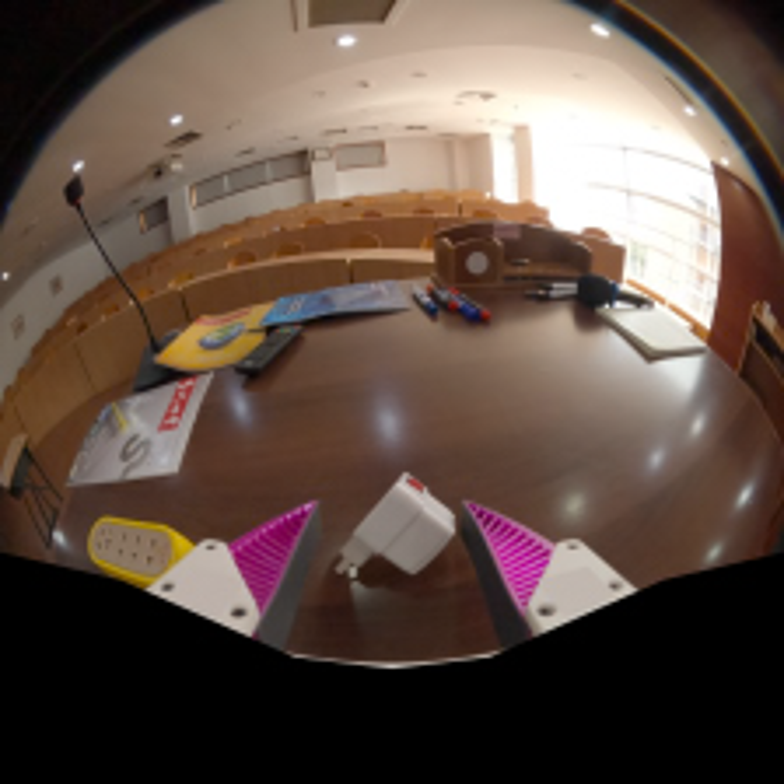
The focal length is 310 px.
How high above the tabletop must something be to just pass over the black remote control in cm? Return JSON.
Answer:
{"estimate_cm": 2.0}
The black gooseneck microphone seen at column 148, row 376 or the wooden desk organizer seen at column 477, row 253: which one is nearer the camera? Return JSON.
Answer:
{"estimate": "black gooseneck microphone"}
